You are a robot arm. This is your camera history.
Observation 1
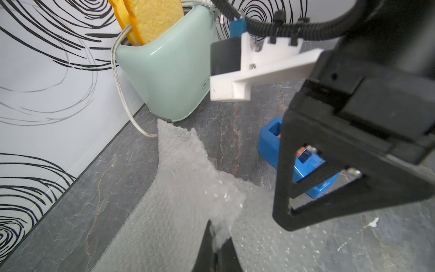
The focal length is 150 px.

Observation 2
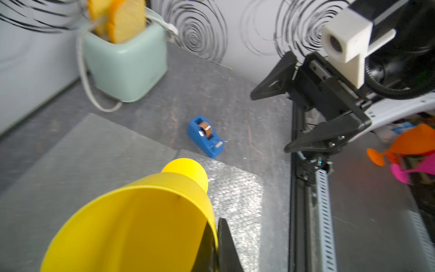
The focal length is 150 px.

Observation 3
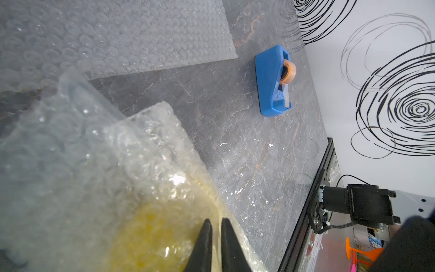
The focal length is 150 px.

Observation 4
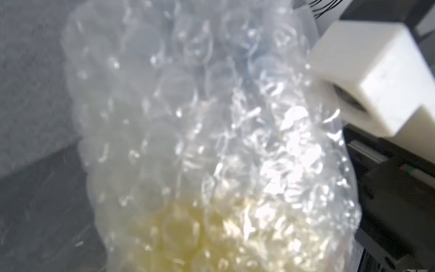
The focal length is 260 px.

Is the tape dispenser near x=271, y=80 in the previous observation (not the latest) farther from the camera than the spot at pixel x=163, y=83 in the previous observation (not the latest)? yes
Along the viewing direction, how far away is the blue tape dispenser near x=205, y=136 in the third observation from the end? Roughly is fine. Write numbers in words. four hundred twenty-nine millimetres
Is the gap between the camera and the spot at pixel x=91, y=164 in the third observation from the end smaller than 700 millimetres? yes
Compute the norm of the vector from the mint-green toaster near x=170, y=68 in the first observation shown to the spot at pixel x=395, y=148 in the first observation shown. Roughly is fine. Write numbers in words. two hundred eighty-six millimetres
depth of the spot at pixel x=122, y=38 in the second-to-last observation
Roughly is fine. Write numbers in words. one hundred forty-eight millimetres
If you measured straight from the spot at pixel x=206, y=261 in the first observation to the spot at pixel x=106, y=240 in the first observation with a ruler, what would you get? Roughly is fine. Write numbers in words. two hundred eighty-eight millimetres
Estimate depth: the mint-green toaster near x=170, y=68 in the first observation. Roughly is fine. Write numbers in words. two hundred seventy millimetres
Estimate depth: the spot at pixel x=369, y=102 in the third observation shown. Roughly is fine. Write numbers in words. five hundred twenty-three millimetres
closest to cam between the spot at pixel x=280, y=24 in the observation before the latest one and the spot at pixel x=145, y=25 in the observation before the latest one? the spot at pixel x=145, y=25 in the observation before the latest one
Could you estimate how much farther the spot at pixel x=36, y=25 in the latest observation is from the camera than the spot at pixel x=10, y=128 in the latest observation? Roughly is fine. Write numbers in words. thirty-six millimetres
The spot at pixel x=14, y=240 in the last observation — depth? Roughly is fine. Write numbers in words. one hundred seventy-seven millimetres
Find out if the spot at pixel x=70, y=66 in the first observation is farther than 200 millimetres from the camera yes
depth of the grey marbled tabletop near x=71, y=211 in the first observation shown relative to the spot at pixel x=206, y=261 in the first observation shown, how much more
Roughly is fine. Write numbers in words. two hundred forty millimetres
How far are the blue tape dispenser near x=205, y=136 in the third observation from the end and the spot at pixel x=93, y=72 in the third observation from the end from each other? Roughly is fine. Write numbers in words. three hundred twenty-seven millimetres
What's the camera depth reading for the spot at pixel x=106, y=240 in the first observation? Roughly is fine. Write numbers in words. two hundred fifty-six millimetres
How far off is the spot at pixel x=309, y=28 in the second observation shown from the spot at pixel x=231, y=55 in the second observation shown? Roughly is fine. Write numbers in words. two hundred ninety-six millimetres
